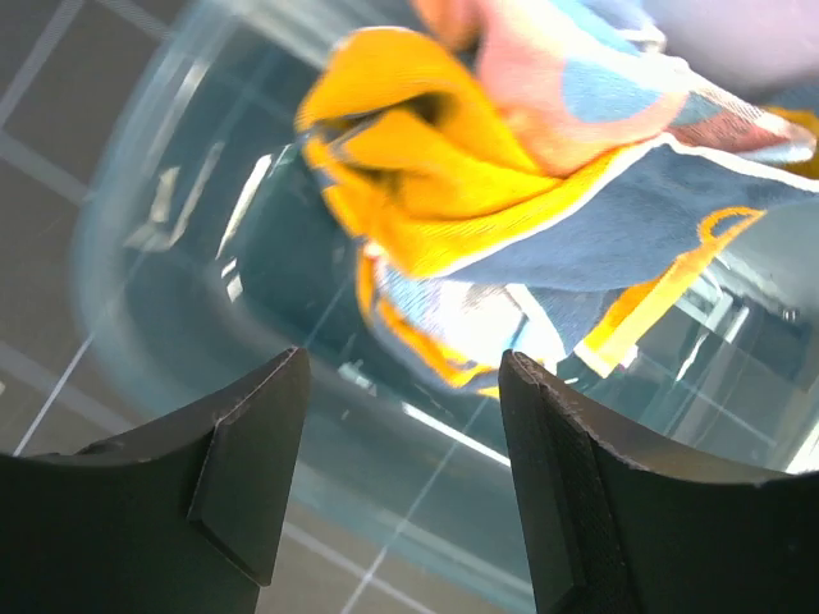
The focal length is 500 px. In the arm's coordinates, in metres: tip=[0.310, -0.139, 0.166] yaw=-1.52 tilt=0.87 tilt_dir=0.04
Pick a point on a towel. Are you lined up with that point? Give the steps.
Towel: at (504, 252)
Going straight down, the gripper lands at: (402, 338)
Offset right in the image ≈ 0.045 m
Offset up in the image ≈ 0.043 m
Image right, in the arm's axes = (cos(yaw), sin(yaw)) = (cos(-1.52), sin(-1.52)) = (0.051, -0.999)
Image up, in the arm's axes = (-sin(yaw), cos(yaw)) = (0.999, 0.051)
Move = offset right × image right + offset up × image up = 0.045 × (0.051, -0.999) + 0.043 × (0.999, 0.051) = (0.045, -0.043) m
Target = tip + move = (0.310, -0.139) + (0.045, -0.043) = (0.355, -0.182) m
Length of the move = √(0.045² + (-0.043)²) = 0.062 m
Lined up (within 0.02 m)? 0.062 ≥ 0.02, so no
